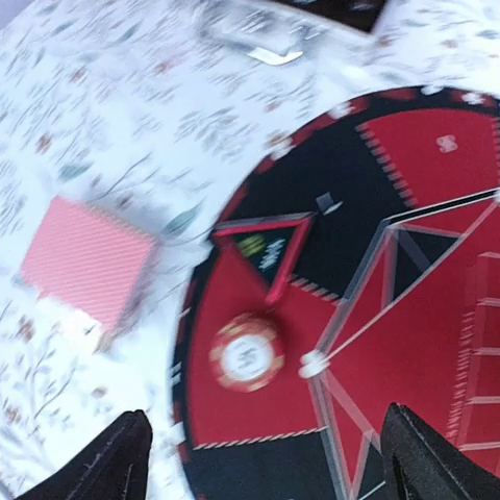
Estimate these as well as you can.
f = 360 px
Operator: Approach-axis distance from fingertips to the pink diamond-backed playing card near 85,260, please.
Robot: about 4.9 in
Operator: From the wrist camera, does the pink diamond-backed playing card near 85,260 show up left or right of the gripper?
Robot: left
